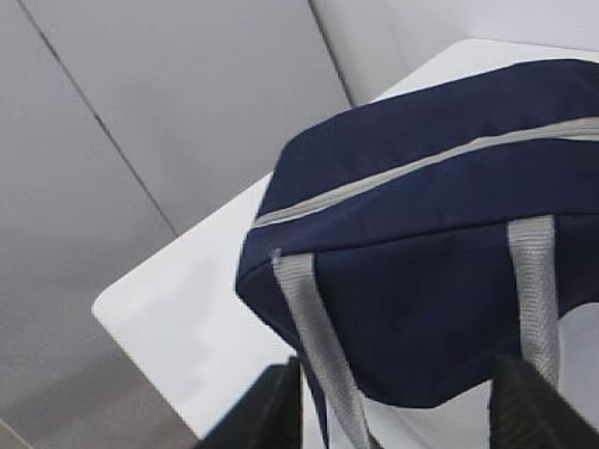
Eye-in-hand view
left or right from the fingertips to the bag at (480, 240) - right
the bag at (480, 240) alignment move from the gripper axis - 42 millimeters right / 45 millimeters down
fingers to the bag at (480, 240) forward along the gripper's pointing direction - 175 millimeters
